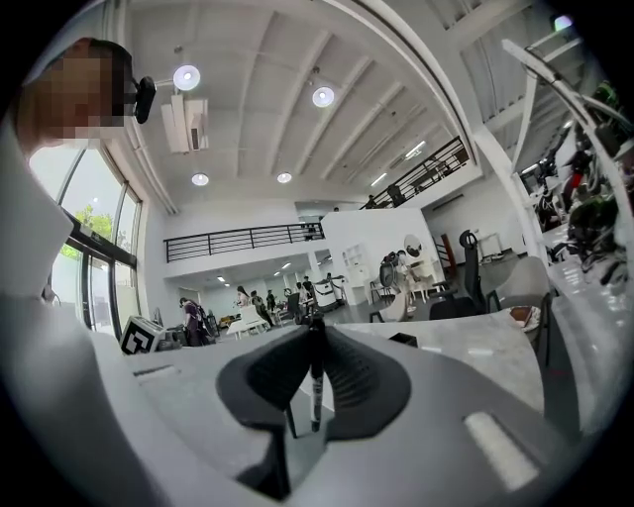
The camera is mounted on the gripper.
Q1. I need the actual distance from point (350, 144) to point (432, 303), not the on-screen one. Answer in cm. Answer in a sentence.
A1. As the crow flies, point (350, 144) to point (432, 303) is 656.4 cm.

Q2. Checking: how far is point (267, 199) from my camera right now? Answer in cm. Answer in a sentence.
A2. From where the picture was taken, point (267, 199) is about 593.5 cm away.

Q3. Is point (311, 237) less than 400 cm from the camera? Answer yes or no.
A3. no

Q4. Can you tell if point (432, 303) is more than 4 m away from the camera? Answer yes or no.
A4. no

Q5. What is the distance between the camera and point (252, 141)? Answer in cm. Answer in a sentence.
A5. The z-distance from the camera to point (252, 141) is 431.9 cm.

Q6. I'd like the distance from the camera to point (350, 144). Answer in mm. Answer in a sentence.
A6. Along the camera's viewing axis, point (350, 144) is 5544 mm out.

